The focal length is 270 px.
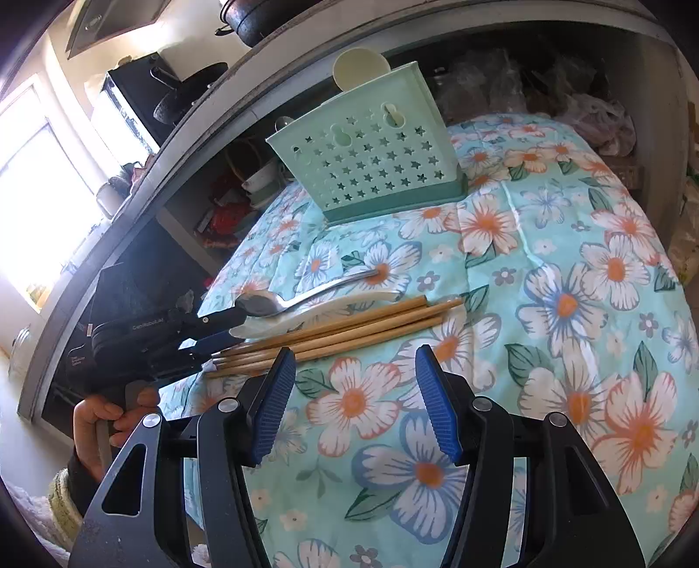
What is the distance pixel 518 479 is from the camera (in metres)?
0.089

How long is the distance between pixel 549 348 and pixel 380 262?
0.147 meters

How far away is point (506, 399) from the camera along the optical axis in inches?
4.64

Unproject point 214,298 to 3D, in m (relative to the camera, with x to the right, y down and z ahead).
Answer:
(-0.206, 0.016, 0.349)

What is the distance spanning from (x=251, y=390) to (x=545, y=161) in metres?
0.321

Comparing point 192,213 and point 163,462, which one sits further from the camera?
point 192,213

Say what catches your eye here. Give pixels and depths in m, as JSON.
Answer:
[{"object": "mint green perforated utensil holder", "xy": [371, 152], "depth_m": 0.242}, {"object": "floral cloth", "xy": [568, 284], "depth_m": 0.138}]

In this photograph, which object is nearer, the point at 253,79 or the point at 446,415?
the point at 446,415

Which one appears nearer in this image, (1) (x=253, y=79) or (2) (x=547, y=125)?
(2) (x=547, y=125)

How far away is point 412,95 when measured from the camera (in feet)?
0.588

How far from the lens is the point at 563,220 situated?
0.555 ft

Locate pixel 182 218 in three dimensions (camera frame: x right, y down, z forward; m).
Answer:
(-0.630, -0.250, 0.799)

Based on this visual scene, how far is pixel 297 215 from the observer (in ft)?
1.327

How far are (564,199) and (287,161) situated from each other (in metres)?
0.293

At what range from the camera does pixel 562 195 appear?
181 millimetres

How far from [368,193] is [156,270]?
127.5 centimetres

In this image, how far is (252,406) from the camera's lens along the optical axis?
0.253 ft

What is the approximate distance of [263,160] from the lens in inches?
42.62
